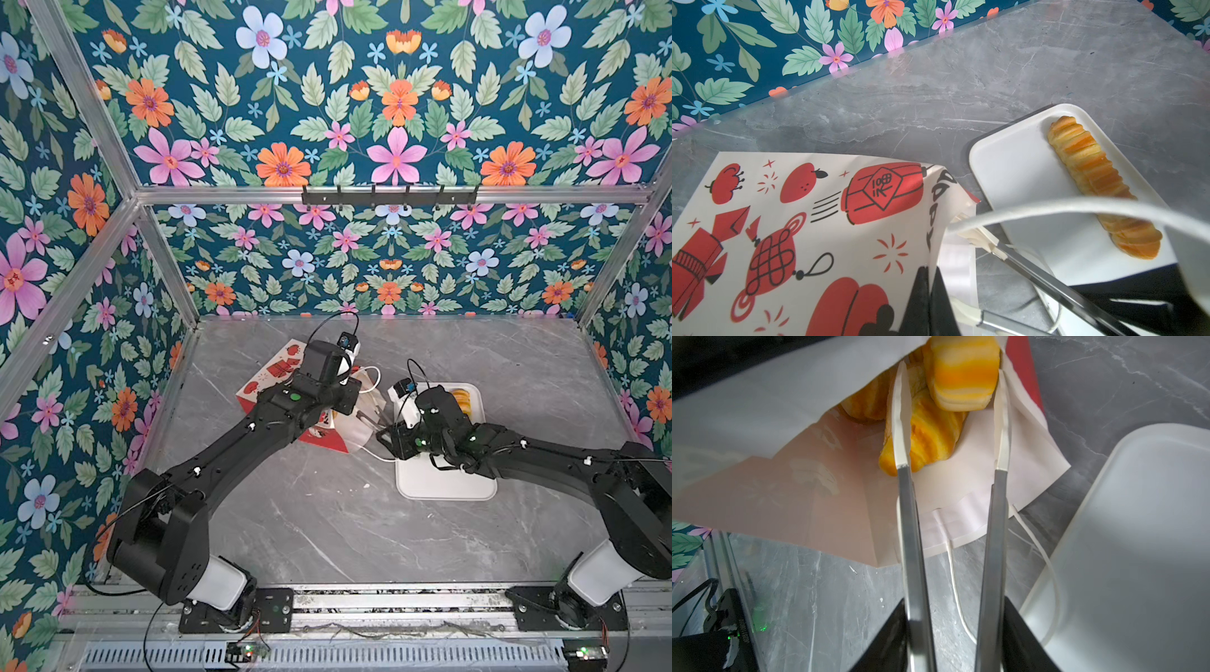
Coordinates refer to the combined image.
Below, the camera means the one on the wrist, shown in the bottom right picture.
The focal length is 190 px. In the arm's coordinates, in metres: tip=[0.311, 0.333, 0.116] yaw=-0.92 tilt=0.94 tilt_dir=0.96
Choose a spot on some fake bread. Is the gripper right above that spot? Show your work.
Fake bread: pixel (931, 432)
Going straight down, the gripper lands at: (951, 605)
Offset right in the image ≈ -0.034 m
Offset up in the image ≈ 0.140 m
Image right, in the arm's axes = (cos(yaw), sin(yaw)) = (cos(-0.92), sin(-0.92)) = (0.606, -0.796)
Image up, in the arm's axes = (-sin(yaw), cos(yaw)) = (0.796, 0.606)
Move = offset right × image right + offset up × image up = -0.034 × (0.606, -0.796) + 0.140 × (0.796, 0.606) = (0.091, 0.112) m
Target = tip + move = (0.311, 0.333) + (0.091, 0.112) = (0.402, 0.445) m
Distance to move = √(0.091² + 0.112²) = 0.144 m
Lined up (within 0.02 m)? 0.144 ≥ 0.02, so no
